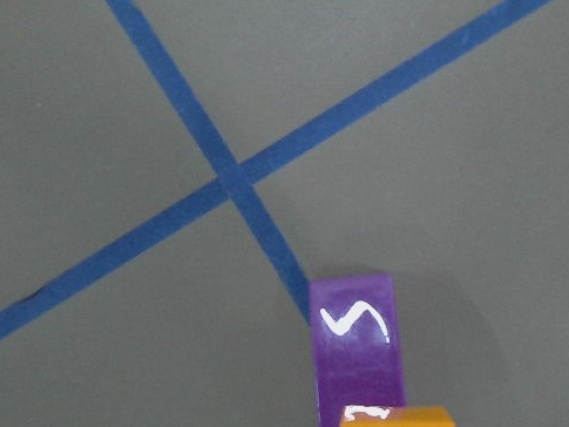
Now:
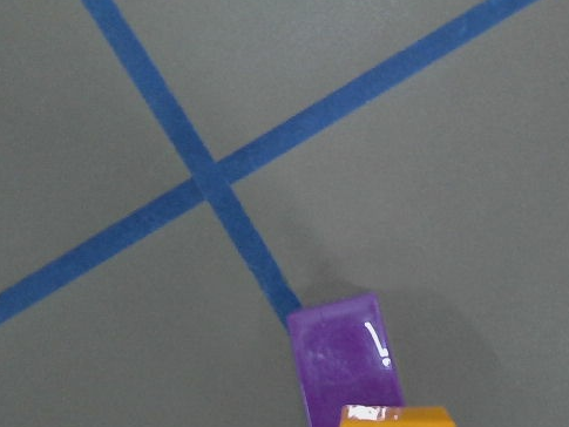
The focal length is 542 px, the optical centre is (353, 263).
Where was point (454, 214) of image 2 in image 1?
[458, 209]
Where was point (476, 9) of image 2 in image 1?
[478, 20]
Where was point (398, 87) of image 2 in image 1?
[405, 93]
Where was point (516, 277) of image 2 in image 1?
[516, 268]
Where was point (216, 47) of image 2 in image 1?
[238, 58]
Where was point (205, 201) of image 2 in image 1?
[230, 199]
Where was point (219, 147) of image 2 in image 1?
[242, 150]
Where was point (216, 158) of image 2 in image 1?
[239, 160]
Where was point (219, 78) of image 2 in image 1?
[242, 86]
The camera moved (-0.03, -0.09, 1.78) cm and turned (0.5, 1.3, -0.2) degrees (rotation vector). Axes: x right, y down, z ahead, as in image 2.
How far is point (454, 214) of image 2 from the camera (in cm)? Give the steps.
Match in image 1: (458, 209)
Lens distortion: small
Without the rotation = (458, 209) rotated by (-0.5, -1.3, 0.2) degrees = (445, 214)
Shift in x = 445 - 454 = -9 px, too small to triangulate
Estimated depth: about 19.9 cm
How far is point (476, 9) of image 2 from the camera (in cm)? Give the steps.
Match in image 1: (478, 20)
Lens distortion: small
Without the rotation = (478, 20) rotated by (-0.5, -1.3, 0.2) degrees = (465, 27)
Shift in y = 27 - 9 = 18 px
Pixels from centre = 27 - 263 = -236 px
Depth = (focal length * move down - pixels from centre * move ahead) / shift = (542 * (-0.09) - (-236) * 1.78) / 18 = (-48.78 - (-420.08)) / 18 = 371.3 / 18 = 20.6 cm
